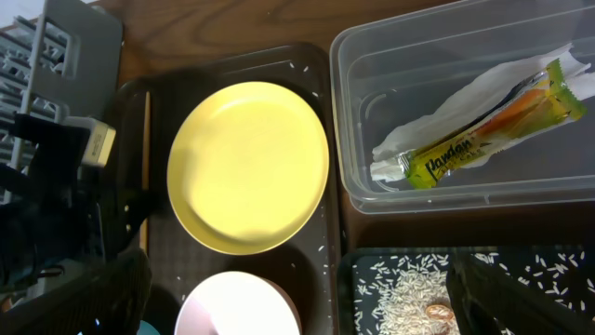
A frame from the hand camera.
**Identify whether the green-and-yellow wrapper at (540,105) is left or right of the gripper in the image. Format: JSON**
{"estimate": "right"}

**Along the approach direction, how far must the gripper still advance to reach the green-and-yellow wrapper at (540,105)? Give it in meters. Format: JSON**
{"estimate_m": 0.154}

